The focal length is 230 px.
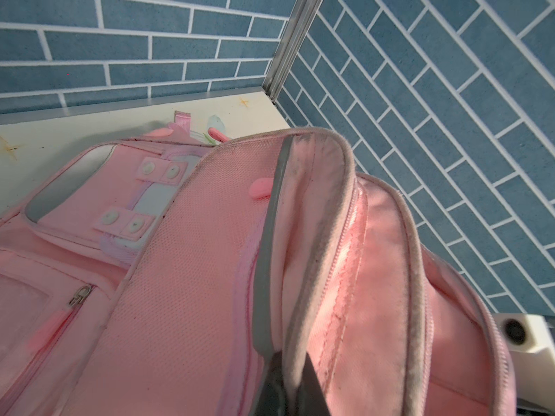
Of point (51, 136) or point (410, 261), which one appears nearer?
point (410, 261)

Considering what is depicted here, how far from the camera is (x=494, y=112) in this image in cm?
35.5

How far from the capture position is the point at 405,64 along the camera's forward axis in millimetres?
415

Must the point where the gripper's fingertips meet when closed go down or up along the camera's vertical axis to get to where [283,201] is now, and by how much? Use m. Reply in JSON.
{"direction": "up", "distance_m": 0.058}

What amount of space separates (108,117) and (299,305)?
42.4 centimetres

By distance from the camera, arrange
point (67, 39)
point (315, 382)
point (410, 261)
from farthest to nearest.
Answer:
point (67, 39)
point (410, 261)
point (315, 382)

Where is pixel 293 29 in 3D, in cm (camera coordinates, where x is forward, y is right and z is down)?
(51.4, 3.7, -35.2)

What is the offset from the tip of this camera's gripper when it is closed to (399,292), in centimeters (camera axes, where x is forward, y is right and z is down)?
(0.5, 4.8, -2.1)

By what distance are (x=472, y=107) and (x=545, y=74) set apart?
0.264 feet

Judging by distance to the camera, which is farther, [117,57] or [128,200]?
[117,57]

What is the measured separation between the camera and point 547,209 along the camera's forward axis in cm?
35.0

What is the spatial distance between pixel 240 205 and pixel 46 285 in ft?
0.65

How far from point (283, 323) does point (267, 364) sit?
0.046 ft

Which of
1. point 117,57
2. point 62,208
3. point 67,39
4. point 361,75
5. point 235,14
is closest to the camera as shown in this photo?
point 62,208

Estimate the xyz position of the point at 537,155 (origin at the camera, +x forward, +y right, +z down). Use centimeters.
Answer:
(33.8, 39.8, -7.5)

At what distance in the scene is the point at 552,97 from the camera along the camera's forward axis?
1.019ft

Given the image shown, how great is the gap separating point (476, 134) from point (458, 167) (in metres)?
0.06

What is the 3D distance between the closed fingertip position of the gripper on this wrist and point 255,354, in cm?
2.1

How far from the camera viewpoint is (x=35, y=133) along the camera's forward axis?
0.32 metres

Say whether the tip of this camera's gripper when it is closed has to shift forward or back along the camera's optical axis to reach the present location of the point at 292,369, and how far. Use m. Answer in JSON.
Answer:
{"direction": "back", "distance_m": 0.022}

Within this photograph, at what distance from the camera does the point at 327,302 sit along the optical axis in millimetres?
89

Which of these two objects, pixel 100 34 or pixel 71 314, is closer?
pixel 71 314

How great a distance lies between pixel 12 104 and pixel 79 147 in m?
0.09

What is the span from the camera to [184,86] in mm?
473

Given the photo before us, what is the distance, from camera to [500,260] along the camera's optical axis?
0.41 meters

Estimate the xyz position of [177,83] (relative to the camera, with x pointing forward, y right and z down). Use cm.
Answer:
(45.8, -18.4, -21.5)

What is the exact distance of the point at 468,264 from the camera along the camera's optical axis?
1.497 feet
